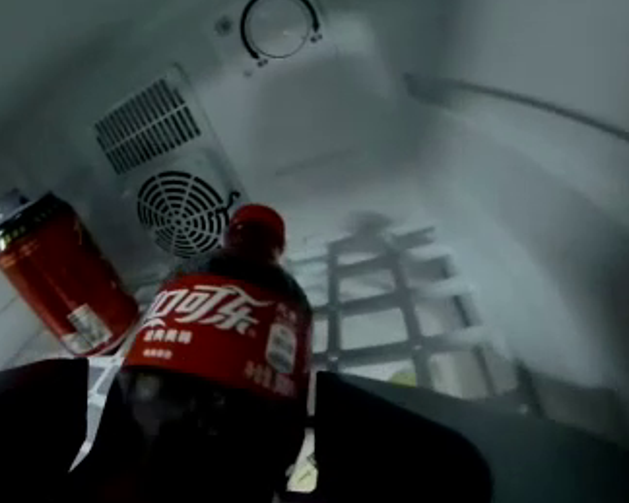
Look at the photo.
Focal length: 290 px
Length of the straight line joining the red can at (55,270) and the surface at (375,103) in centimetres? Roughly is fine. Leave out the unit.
23
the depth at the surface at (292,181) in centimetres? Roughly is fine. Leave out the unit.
22
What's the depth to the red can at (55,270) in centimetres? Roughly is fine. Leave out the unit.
14
